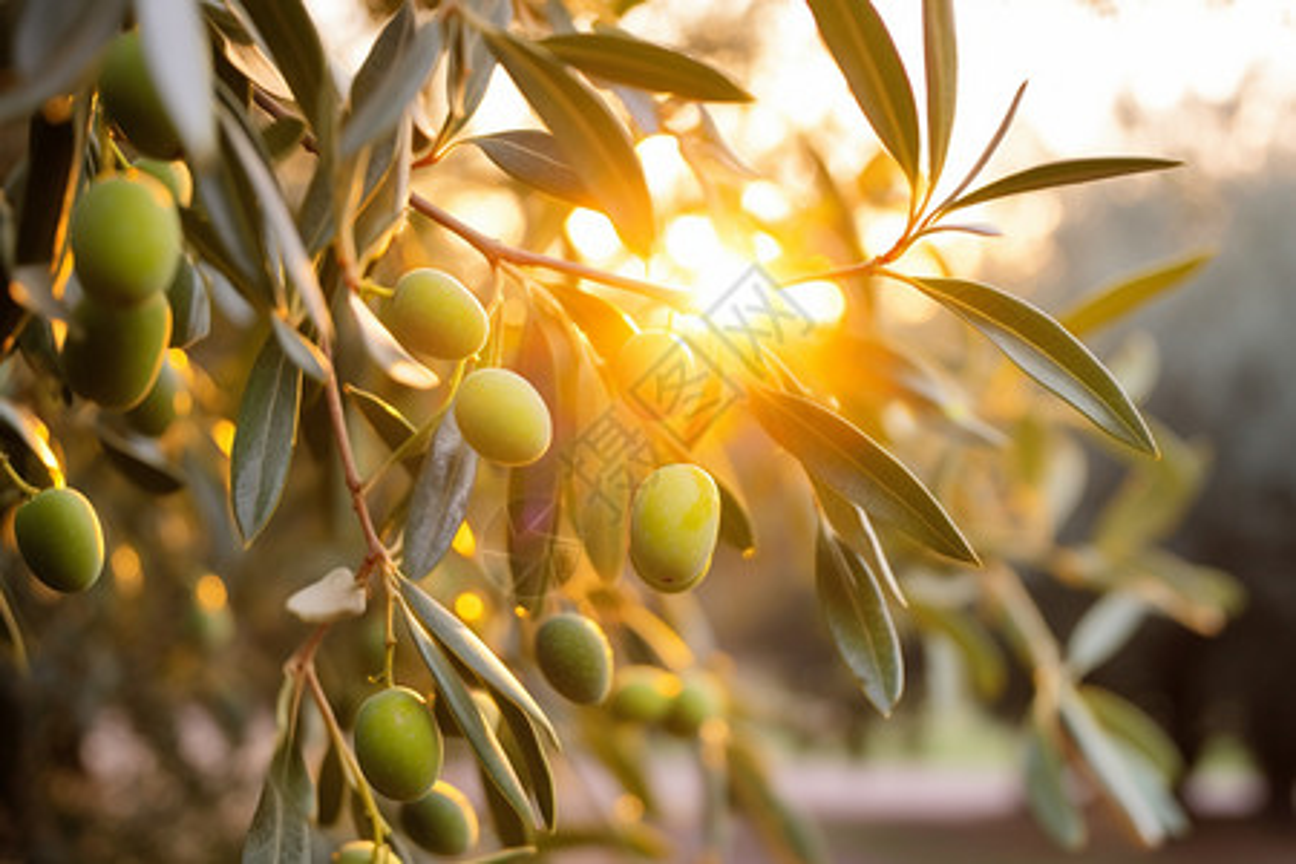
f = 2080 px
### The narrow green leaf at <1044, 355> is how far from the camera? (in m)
0.403 meters

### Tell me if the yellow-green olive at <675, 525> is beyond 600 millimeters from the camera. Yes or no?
no

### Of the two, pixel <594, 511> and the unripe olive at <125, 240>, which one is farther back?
pixel <594, 511>

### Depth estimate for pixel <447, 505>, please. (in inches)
15.8 inches

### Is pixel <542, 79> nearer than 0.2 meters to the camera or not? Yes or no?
no

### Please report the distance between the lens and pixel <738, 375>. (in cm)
40.2 centimeters

